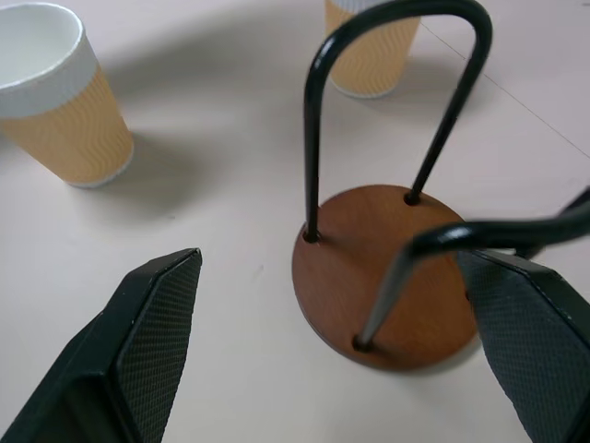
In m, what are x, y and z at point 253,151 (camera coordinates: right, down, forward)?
(-0.025, -0.047, 0.253)

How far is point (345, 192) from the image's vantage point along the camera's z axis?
0.745ft

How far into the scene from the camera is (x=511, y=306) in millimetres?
77

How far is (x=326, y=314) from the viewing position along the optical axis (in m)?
0.188

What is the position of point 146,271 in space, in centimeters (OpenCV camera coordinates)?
(-3.0, 1.1, 7.6)

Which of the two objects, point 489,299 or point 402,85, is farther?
point 402,85

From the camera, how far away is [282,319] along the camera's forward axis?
19.3cm

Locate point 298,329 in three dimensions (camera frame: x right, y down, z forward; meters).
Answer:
(0.004, 0.057, 0.190)

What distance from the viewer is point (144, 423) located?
0.063 meters

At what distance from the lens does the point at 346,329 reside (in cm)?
18.4

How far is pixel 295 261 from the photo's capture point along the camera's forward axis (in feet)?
0.667

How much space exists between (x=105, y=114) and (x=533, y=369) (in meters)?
0.229

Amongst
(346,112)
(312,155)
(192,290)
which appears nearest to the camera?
(192,290)

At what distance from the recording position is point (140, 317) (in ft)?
0.208

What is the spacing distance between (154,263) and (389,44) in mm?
221

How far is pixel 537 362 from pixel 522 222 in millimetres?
28

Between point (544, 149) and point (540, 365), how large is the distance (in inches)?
9.09

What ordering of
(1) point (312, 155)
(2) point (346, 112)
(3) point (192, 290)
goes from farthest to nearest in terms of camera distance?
(2) point (346, 112), (1) point (312, 155), (3) point (192, 290)

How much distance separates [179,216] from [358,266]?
0.114 metres

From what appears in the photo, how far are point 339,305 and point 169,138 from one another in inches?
6.63

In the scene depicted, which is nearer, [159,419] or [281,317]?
[159,419]

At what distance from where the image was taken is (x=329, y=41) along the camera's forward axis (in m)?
0.109

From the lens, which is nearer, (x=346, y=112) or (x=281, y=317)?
(x=281, y=317)
